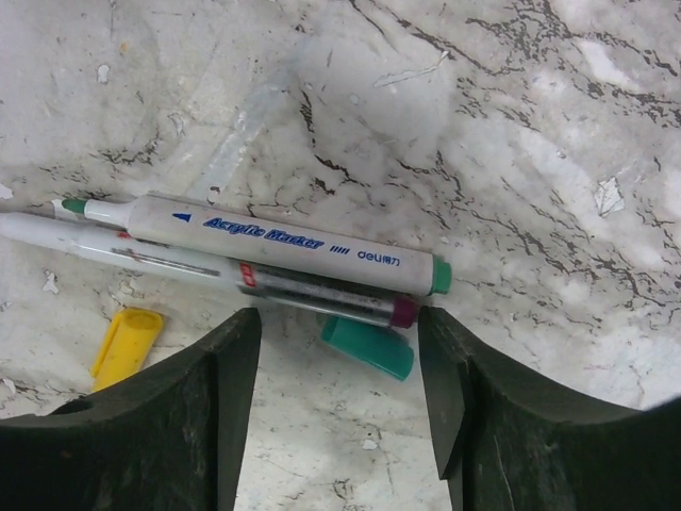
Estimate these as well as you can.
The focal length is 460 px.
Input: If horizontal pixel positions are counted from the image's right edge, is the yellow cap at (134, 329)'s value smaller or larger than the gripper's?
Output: Larger.
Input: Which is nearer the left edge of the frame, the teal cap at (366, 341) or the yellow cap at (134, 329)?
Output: The yellow cap.
